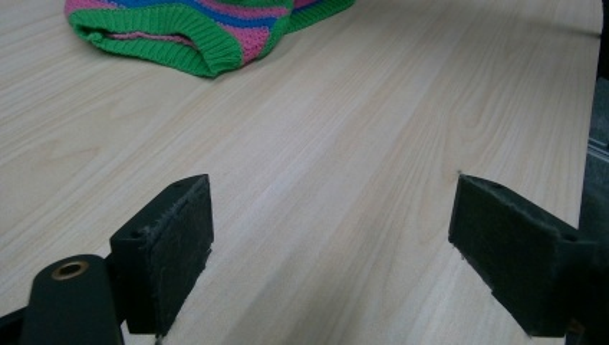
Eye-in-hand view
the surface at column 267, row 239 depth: 0.148 metres
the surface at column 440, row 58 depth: 0.243 metres
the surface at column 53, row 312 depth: 0.051 metres
